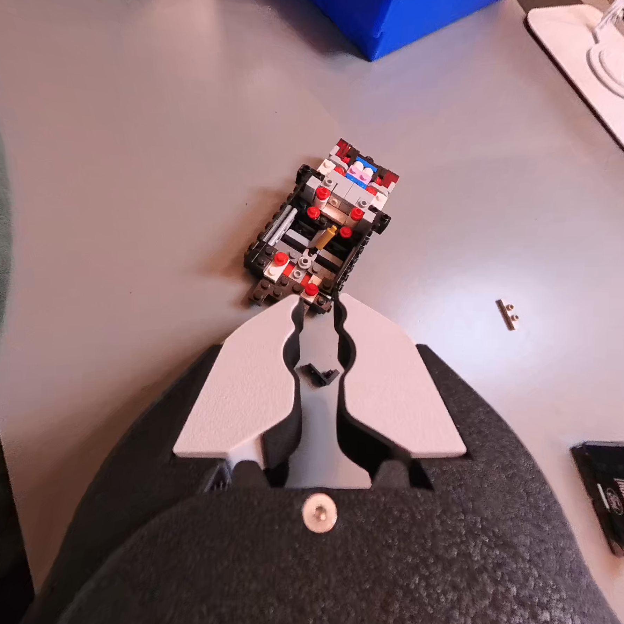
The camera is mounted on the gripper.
Input: How far apart are the partly built lego car at x=322, y=219 and the grey table at x=130, y=162 in real space, point to point?
A) 60 millimetres B) 122 millimetres
Output: B)
Input: The black box at x=619, y=496 — depth?
A) 164 millimetres B) 261 millimetres C) 415 millimetres
Output: A)
Input: Say the depth of the partly built lego car at x=322, y=219.
A) 177 millimetres B) 284 millimetres
Output: A)
Input: The surface at x=52, y=264 further away than the small grey plate at x=508, y=314?
A) No B) Yes
Output: A)
Input: Is the gap between the camera and the surface at x=328, y=393 smaller than 80 millimetres?
A) No B) Yes
Output: A)
Input: From the camera's point of view, is the grey table at x=130, y=162 or the surface at x=286, y=526 farther away?
A) the grey table at x=130, y=162 B) the surface at x=286, y=526
Output: A)
Input: the surface at x=477, y=50 further than 200 millimetres from cam
A) Yes B) No
Output: A)
